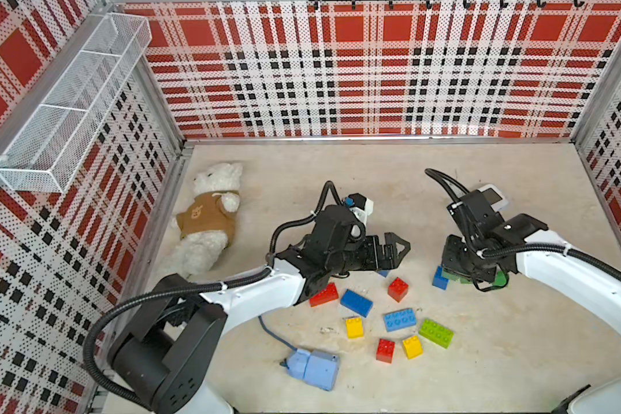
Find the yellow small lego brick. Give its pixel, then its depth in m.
(412, 346), 0.852 m
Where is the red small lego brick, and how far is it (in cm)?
(397, 288), 90.5 cm
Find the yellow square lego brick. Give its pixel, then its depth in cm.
(354, 326), 87.2 cm
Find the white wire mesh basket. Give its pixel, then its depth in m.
(43, 156), 0.694 m
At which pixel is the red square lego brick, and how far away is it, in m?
(386, 350), 0.824 m
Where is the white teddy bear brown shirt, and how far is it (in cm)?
(205, 229), 95.1 cm
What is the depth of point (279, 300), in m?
0.605
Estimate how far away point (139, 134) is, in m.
1.091
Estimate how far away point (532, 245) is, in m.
0.584
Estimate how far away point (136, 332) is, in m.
0.468
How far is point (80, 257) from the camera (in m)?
0.853
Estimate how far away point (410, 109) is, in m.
1.227
